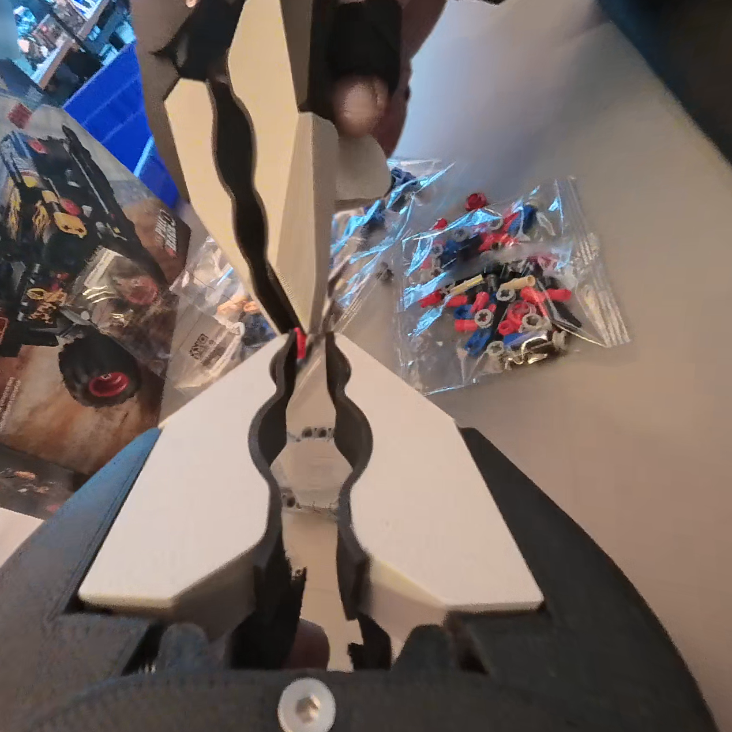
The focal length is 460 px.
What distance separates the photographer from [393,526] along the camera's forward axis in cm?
7.4

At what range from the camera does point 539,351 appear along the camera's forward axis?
0.19 metres

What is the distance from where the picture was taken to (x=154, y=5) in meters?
0.16

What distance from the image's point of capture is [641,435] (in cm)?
16.4

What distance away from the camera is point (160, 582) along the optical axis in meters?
0.06

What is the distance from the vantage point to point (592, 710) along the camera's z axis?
54 millimetres

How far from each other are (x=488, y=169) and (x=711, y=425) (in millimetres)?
170

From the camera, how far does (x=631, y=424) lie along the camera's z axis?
0.17m

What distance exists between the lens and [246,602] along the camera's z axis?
0.07 metres

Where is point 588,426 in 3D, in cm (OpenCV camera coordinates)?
(7.6, 2.2, 17.3)

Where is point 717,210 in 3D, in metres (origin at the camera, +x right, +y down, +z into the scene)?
(0.128, -0.057, 0.193)

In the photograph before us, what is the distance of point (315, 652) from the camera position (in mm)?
170

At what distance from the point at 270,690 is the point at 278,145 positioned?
0.14 metres

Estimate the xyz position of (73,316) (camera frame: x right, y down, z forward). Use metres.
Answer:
(-0.182, -0.030, 0.268)
